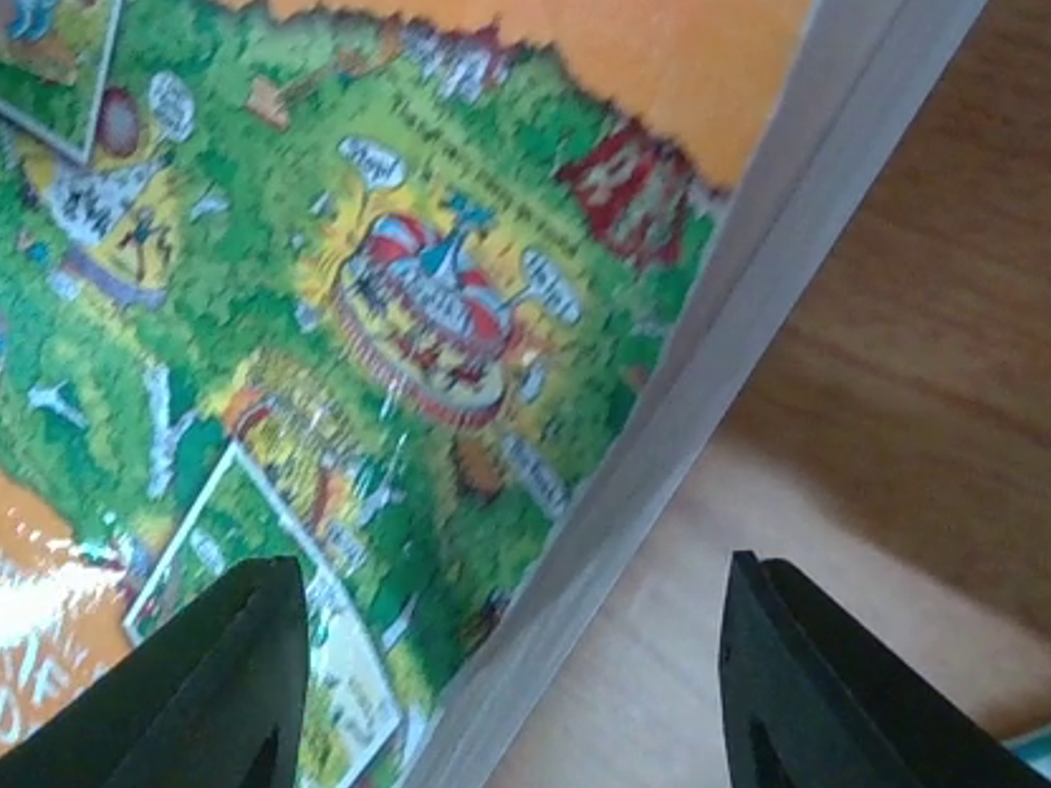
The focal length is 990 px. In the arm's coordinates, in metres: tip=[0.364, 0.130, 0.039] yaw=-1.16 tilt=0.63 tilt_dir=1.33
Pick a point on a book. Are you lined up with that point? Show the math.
Book: pixel (418, 54)
Going straight down, the gripper lands at: (512, 611)
Offset right in the image ≈ -0.010 m
Offset up in the image ≈ 0.054 m
Image right, in the arm's axes = (cos(yaw), sin(yaw)) = (cos(-1.16), sin(-1.16)) = (0.399, -0.917)
Image up, in the arm's axes = (-sin(yaw), cos(yaw)) = (0.917, 0.399)
Move = offset right × image right + offset up × image up = -0.010 × (0.399, -0.917) + 0.054 × (0.917, 0.399) = (0.046, 0.031) m
New position = tip + move = (0.364, 0.130) + (0.046, 0.031) = (0.410, 0.161) m
Length of the move = √(0.046² + 0.031²) = 0.055 m
Lined up (within 0.02 m)? 0.055 ≥ 0.02, so no
